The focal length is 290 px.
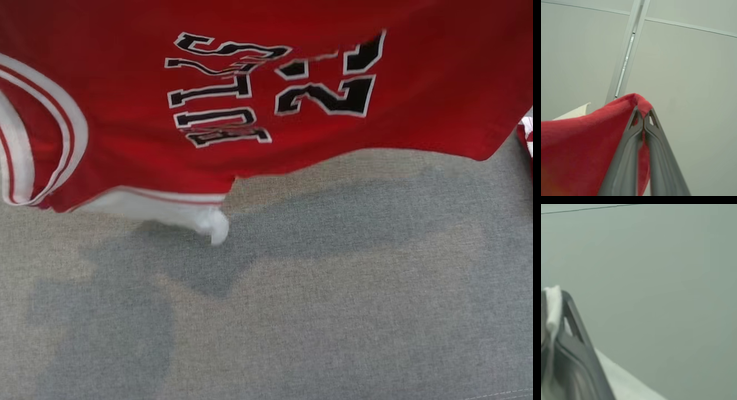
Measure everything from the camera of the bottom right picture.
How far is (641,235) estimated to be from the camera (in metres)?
0.77

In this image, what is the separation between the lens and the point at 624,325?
2.271 ft

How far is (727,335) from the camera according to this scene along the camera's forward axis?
32.73 inches

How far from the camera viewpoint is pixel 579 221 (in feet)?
2.26

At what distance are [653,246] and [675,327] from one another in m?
0.21

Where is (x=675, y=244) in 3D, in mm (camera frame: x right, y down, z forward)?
(91, -151, 812)

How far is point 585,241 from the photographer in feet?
2.25

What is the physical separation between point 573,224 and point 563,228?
0.03 metres

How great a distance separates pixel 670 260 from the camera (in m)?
0.79

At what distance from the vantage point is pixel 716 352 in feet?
2.63

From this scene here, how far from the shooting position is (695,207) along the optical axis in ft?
2.87

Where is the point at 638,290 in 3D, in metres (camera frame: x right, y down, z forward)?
(-0.003, -0.029, 0.730)

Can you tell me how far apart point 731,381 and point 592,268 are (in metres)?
0.43

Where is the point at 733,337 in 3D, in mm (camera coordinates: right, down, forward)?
(225, 87, 839)

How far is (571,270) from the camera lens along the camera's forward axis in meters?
0.65
